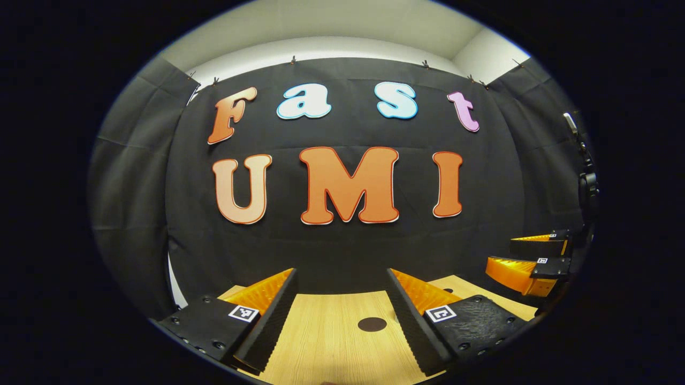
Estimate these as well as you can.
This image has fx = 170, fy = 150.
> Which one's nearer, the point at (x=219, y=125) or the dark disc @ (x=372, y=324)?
That's the dark disc @ (x=372, y=324).
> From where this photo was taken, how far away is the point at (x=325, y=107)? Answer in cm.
That's 66.3 centimetres.
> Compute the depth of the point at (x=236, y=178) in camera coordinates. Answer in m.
0.662 metres.
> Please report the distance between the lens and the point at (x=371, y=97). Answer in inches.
The camera is 26.1 inches from the point at (x=371, y=97).
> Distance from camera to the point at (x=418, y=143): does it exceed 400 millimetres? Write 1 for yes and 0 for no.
1
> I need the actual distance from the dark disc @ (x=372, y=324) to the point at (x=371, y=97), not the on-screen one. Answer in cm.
I get 105.9 centimetres.
